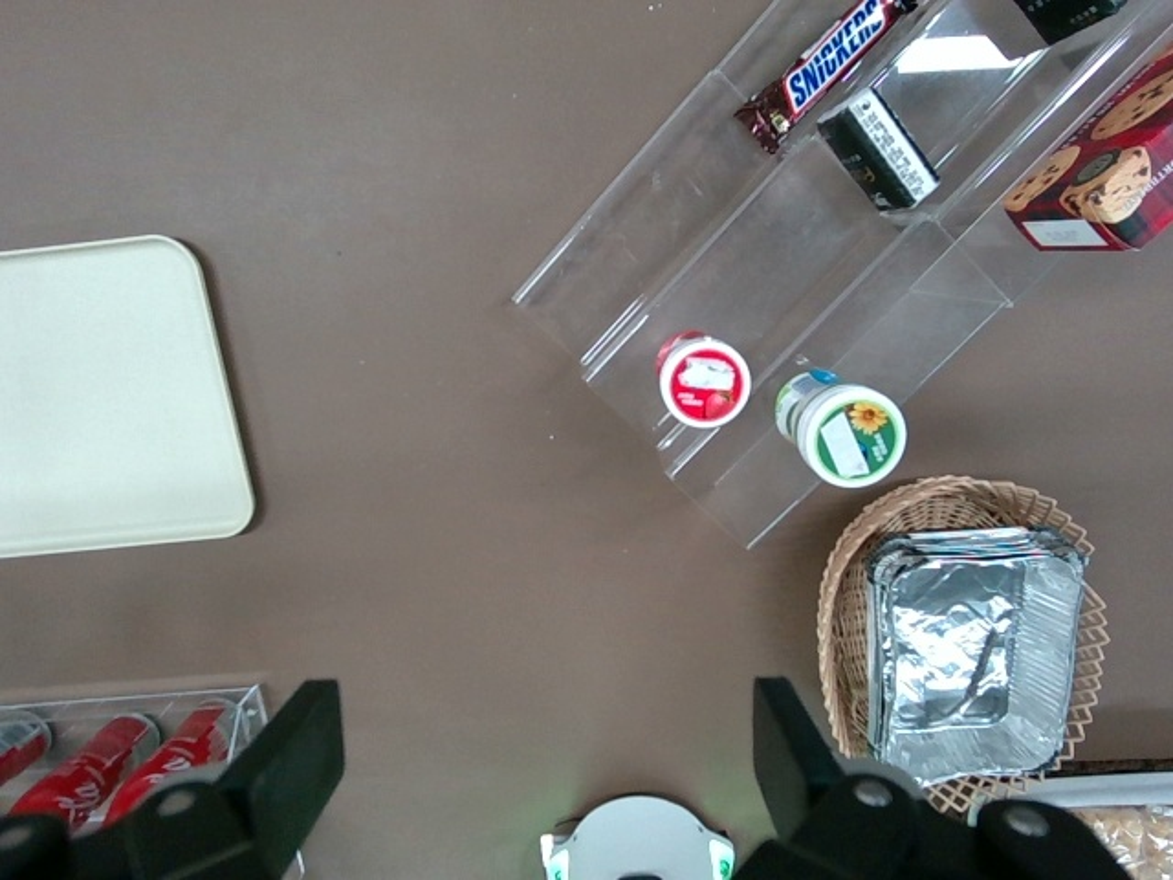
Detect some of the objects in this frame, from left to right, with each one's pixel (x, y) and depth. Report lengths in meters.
- red soda can: [72, 791], 0.567 m
- clear plastic tray: [74, 721], 0.692 m
- white plastic tray: [118, 426], 0.621 m
- red soda can: [204, 737], 0.628 m
- red white round container: [704, 382], 0.434 m
- chocolate bar: [774, 110], 0.511 m
- clear plastic tray: [781, 257], 0.571 m
- green white round container: [851, 435], 0.373 m
- wicker basket: [948, 503], 0.608 m
- red cookie box: [1109, 186], 0.340 m

